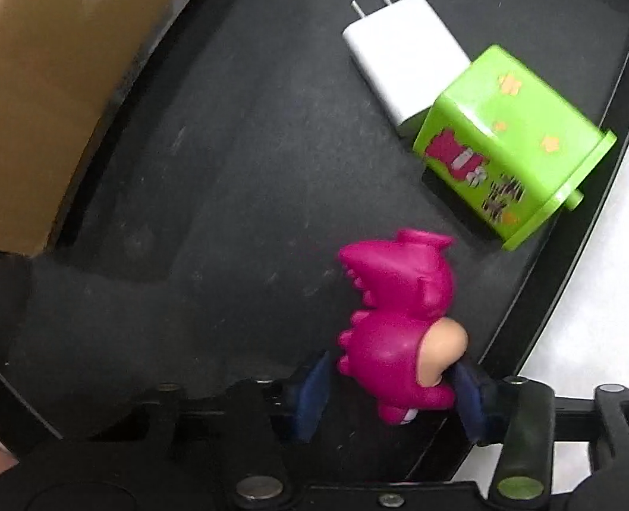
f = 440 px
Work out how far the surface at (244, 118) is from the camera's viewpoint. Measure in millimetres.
199 millimetres
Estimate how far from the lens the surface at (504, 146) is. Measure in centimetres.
12.5 centimetres
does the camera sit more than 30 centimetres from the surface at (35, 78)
nope
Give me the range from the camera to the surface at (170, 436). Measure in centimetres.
7.5 centimetres
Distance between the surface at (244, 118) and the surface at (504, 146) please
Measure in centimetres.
12.1 centimetres
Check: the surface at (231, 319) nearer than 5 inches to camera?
nope
